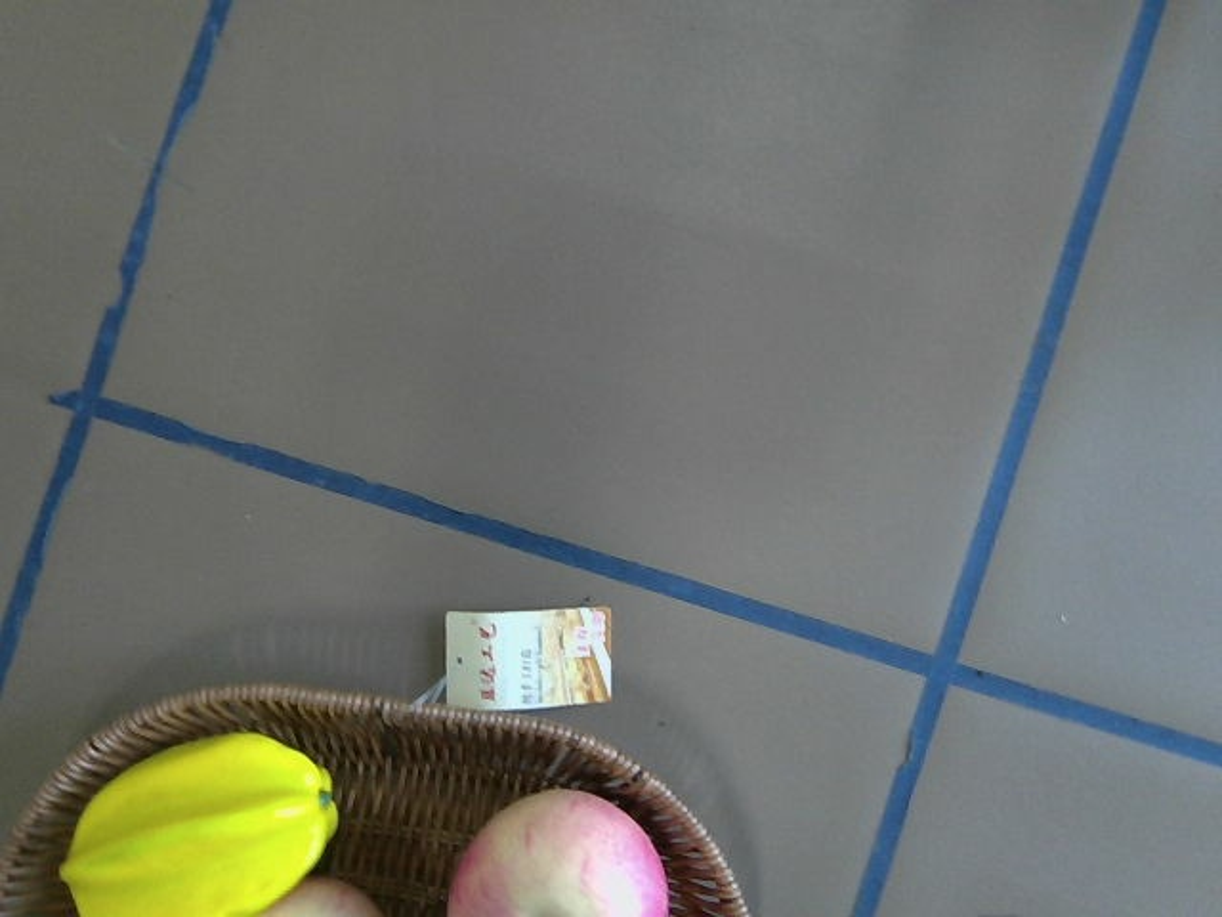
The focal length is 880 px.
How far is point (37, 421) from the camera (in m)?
0.400
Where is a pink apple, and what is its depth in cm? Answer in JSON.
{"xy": [558, 854], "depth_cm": 31.3}
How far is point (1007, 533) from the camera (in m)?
0.389
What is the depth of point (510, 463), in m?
0.395
